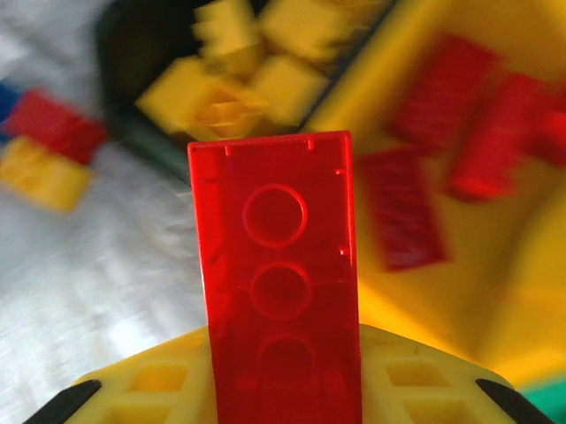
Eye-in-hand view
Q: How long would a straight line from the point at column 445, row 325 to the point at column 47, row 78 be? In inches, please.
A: Roughly 12.5 in
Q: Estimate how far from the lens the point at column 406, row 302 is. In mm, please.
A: Roughly 189 mm
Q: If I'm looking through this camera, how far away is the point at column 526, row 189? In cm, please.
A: Roughly 19.2 cm
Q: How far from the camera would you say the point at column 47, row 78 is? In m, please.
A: Roughly 0.256 m
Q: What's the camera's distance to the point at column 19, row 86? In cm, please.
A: Roughly 25.8 cm
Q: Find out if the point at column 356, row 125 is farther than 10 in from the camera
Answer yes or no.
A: No
